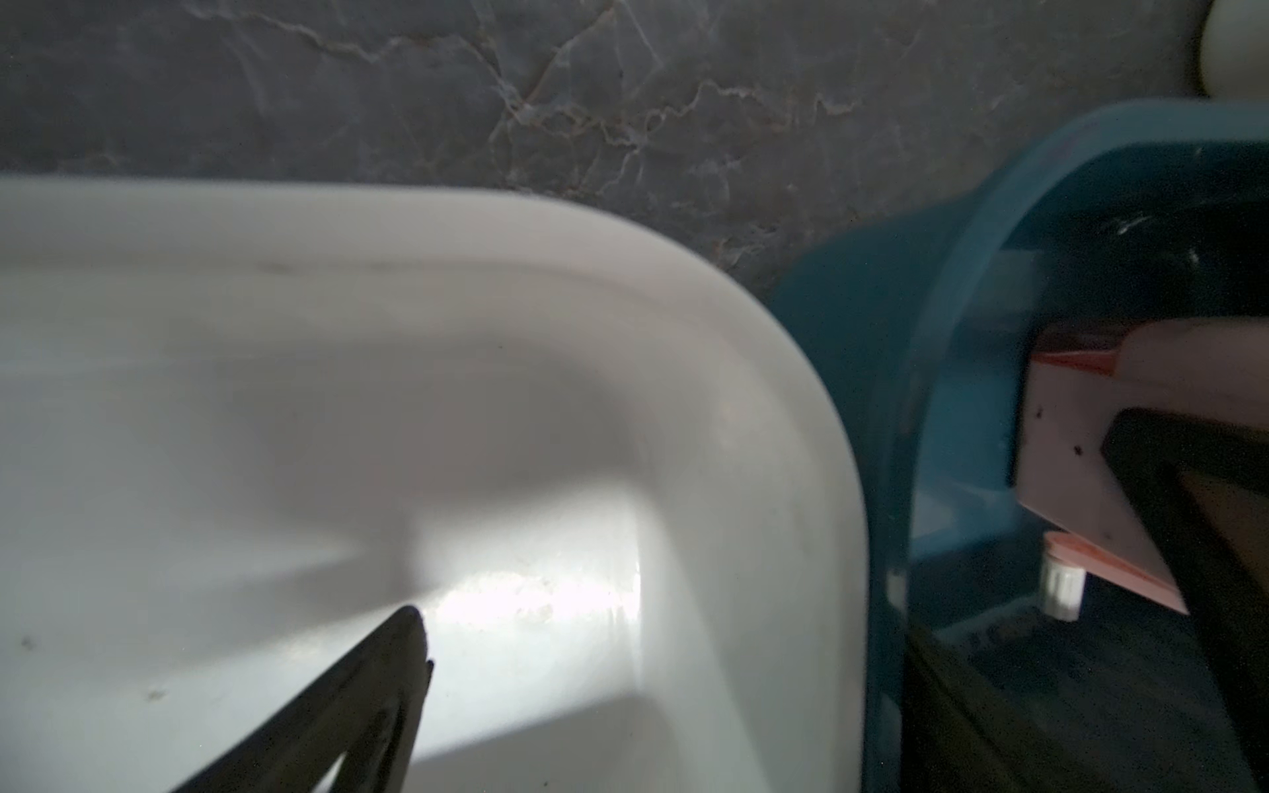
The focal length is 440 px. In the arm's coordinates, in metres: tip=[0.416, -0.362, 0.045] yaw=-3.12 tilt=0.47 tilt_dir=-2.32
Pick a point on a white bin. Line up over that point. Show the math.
White bin: pixel (346, 403)
Going straight down, the gripper lands at: (608, 570)
Offset right in the image ≈ -0.058 m
Offset up in the image ≈ 0.046 m
Image right, in the arm's axes = (cos(yaw), sin(yaw)) = (cos(-3.12), sin(-3.12)) = (-1.000, -0.022)
Image up, in the arm's axes = (-sin(yaw), cos(yaw)) = (0.022, -1.000)
Move = offset right × image right + offset up × image up = -0.058 × (-1.000, -0.022) + 0.046 × (0.022, -1.000) = (0.059, -0.045) m
New position = tip + move = (0.416, -0.362) + (0.059, -0.045) = (0.475, -0.407) m
Length of the move = √(0.059² + (-0.045)²) = 0.074 m
Lined up before moving (within 0.02 m)? 0.074 ≥ 0.02, so no
